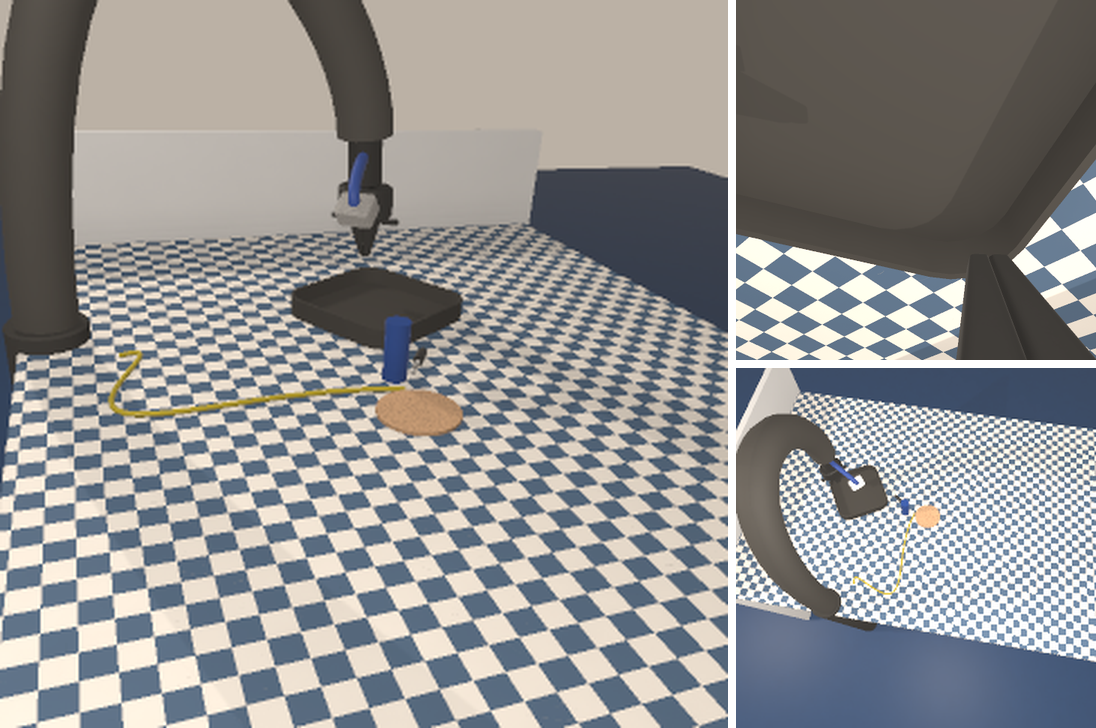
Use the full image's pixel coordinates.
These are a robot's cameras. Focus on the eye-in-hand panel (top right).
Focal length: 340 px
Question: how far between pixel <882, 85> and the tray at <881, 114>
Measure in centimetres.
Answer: 1.2 cm

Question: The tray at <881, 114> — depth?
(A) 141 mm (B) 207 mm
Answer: A

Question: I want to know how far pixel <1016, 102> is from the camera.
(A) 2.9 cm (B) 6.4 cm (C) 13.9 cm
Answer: C

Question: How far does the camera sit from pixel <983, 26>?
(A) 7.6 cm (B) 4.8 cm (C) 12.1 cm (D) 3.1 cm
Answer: C

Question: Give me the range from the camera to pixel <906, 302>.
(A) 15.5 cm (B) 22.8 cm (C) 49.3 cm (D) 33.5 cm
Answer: B

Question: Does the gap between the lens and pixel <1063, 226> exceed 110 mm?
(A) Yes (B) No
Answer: A

